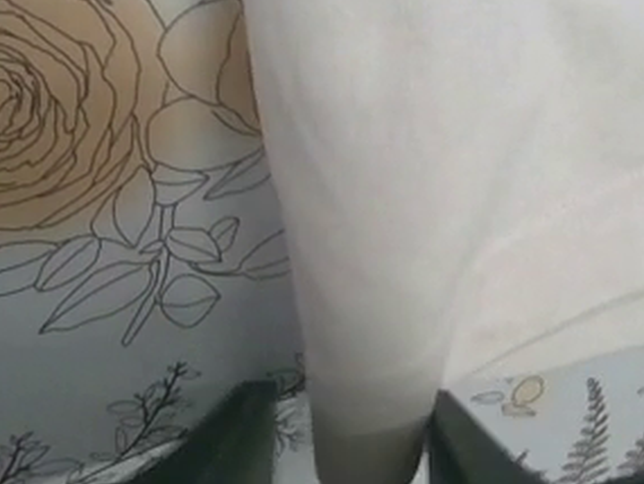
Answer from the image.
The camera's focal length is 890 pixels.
nearer the camera? the spot at 563,415 or the spot at 118,286
Answer:
The spot at 118,286
nearer the camera? the spot at 172,220 or the spot at 557,265
Answer:
The spot at 172,220
Looking at this photo, what's the depth of the spot at 1,200?
Answer:
About 11.5 centimetres
how far apart the spot at 118,286 and the spot at 498,80
Answer:
About 6.0 centimetres
What's the camera's distance to the spot at 238,75?
Answer:
About 11.8 centimetres
Determine the distance from the spot at 1,200 to the spot at 557,265.
Answer:
About 8.8 centimetres
